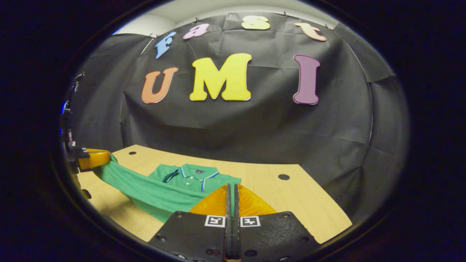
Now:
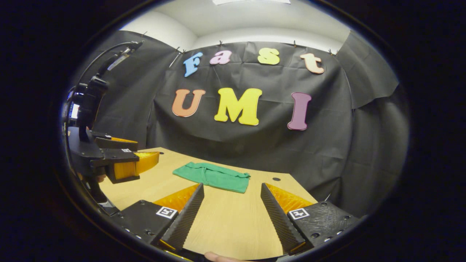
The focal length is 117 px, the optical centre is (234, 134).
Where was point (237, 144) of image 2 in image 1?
[224, 130]
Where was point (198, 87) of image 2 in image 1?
[169, 65]
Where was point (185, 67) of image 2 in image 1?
[157, 49]
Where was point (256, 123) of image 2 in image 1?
[247, 97]
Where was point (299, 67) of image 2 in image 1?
[296, 33]
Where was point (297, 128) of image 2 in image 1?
[307, 102]
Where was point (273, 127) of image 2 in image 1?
[272, 101]
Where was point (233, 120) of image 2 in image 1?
[214, 96]
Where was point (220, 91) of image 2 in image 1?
[194, 63]
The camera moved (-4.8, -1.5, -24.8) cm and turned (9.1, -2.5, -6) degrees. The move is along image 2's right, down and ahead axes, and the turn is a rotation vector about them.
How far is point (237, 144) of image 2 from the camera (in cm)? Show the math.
In image 1: (224, 130)
Lens distortion: small
With the camera's turn undone = (224, 130) rotated by (-9.1, 2.5, 6) degrees = (229, 148)
Shift in x = 229 - 237 = -8 px, too small to triangulate
Depth by eye ≈ 85.4 cm
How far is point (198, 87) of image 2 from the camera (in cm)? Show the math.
In image 1: (169, 65)
Lens distortion: too large to triangulate
Depth by eye ≈ 94.3 cm
